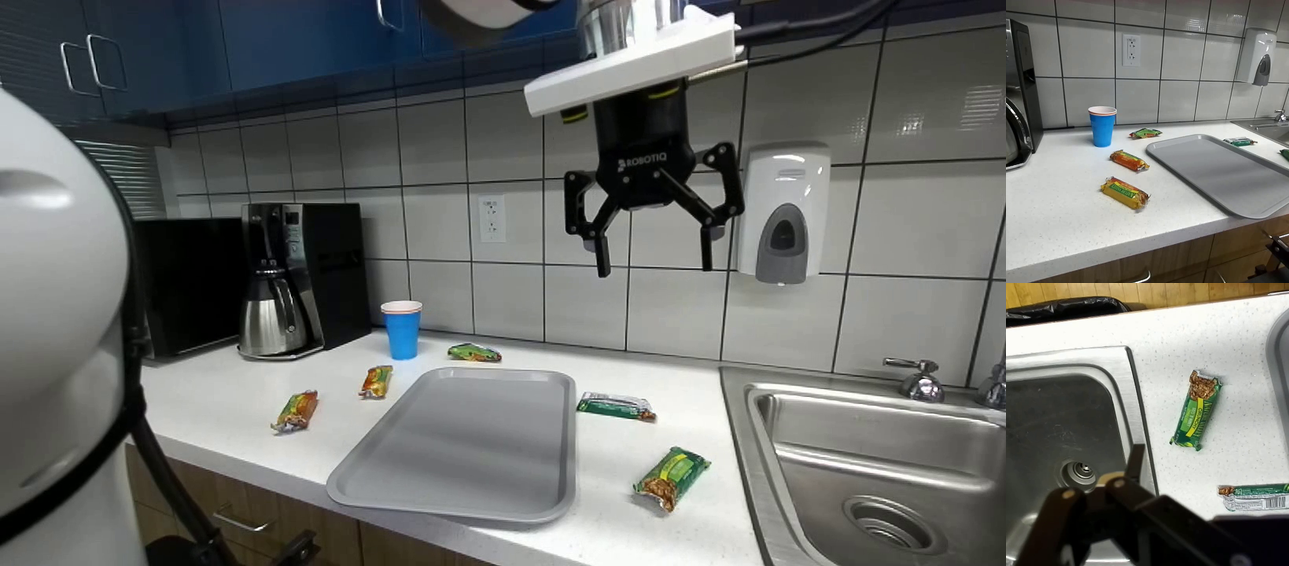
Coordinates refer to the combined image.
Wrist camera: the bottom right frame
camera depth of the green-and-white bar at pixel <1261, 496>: 0.475 metres
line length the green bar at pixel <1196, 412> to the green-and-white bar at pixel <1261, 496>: 0.192 metres
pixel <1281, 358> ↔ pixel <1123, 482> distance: 0.354 metres
